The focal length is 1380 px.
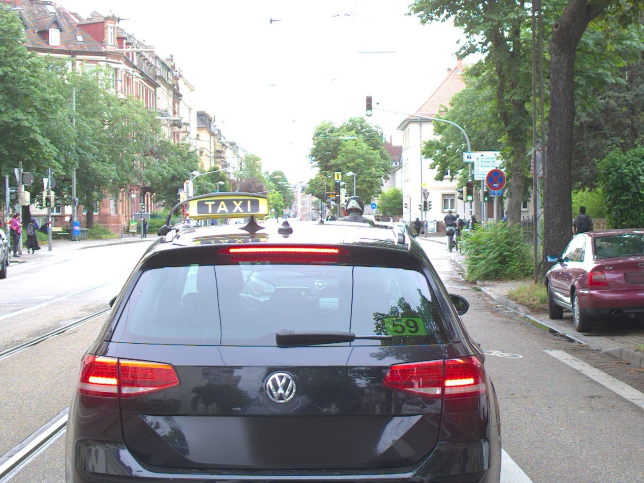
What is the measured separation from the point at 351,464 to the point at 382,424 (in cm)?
22

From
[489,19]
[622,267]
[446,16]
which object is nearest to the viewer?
[622,267]

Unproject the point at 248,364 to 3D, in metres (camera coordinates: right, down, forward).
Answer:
(-0.28, 0.46, 5.17)

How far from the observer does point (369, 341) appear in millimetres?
4984

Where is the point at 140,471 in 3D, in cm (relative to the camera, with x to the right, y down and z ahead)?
(-65, 83, 499)

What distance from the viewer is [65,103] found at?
259 ft

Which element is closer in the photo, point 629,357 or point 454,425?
point 454,425

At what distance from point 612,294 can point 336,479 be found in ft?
46.7

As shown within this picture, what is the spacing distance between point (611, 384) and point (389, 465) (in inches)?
346

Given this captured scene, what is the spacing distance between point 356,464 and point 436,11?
1244 inches

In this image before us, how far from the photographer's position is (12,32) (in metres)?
79.7

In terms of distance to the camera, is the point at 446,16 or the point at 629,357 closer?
the point at 629,357

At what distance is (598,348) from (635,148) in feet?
79.4

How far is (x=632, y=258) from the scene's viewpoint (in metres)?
19.0

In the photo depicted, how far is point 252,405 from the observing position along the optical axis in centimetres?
497

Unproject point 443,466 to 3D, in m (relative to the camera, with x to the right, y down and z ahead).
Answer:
(0.45, 0.82, 5.06)

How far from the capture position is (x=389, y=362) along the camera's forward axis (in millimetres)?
4976

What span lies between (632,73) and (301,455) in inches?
1451

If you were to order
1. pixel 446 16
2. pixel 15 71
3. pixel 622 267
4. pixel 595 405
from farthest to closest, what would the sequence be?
pixel 15 71
pixel 446 16
pixel 622 267
pixel 595 405

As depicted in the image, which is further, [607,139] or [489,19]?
[607,139]

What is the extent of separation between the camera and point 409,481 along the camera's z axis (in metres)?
4.97

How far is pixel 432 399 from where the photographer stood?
200 inches

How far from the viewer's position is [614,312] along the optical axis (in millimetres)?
18673
